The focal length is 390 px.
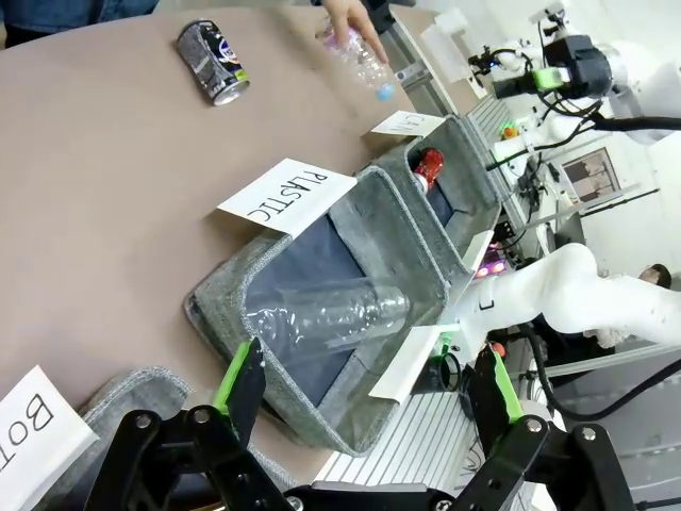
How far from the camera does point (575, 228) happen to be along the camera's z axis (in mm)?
1812

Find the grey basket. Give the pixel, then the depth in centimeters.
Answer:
(465, 147), 73.3 centimeters

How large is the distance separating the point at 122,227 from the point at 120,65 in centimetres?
20.1

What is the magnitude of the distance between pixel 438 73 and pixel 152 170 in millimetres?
1568

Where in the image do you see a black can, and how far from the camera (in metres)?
(213,62), 0.405 metres

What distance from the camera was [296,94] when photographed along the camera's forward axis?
1.823ft

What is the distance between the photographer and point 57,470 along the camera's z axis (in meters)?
0.175

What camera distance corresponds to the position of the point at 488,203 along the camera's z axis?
0.772 meters

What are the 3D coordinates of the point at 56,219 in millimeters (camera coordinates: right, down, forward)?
(-259, -38, 284)

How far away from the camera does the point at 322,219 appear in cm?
52.1

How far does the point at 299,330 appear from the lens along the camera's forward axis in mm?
442

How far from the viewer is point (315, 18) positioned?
0.658m

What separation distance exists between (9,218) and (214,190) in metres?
0.229

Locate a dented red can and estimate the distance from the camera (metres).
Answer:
[427,166], 0.689 metres

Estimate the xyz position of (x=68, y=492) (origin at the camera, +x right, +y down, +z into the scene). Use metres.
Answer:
(-0.224, 0.191, 0.219)

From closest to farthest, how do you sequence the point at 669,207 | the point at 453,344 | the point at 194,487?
the point at 194,487, the point at 453,344, the point at 669,207

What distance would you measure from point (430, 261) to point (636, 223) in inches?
103.50

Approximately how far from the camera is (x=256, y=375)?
133 millimetres

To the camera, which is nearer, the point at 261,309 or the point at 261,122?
the point at 261,309

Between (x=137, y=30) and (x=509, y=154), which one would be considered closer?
(x=137, y=30)
